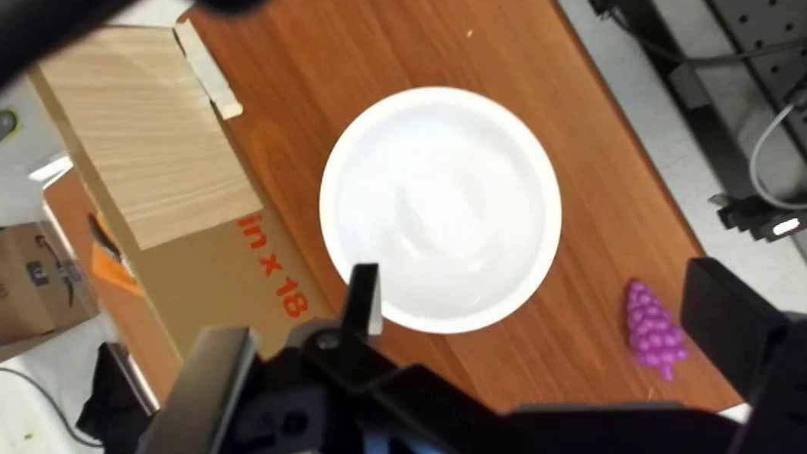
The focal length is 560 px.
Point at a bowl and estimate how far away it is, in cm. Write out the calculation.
Position in the image: (445, 320)
Edges: (349, 125), (533, 292)
Size in pixels = sqrt((533 - 349)^2 + (292 - 125)^2) = 248 px
Physical size ≈ 21.8 cm
Depth = focal length * physical size / size in pixels = 560 * 21.8 / 248 = 49.2 cm
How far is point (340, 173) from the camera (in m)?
0.509
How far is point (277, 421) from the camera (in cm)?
11.1
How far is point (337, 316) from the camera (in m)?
0.610
